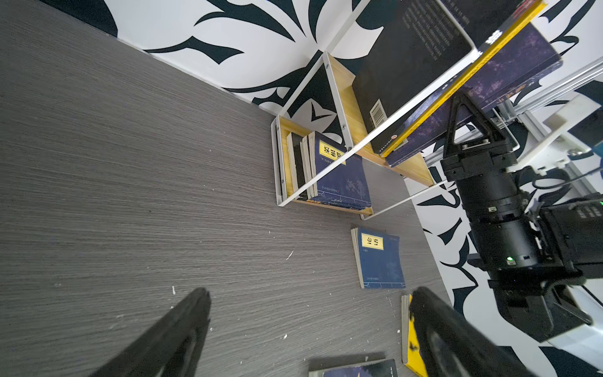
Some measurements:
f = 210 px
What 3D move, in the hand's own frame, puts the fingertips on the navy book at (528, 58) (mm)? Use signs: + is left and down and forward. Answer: [-248, -97, 202]
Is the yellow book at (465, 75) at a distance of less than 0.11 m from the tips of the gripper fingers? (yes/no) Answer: no
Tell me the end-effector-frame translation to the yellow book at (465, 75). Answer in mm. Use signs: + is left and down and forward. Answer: [-168, -81, 182]
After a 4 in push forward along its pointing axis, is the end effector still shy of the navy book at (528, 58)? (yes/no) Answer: yes
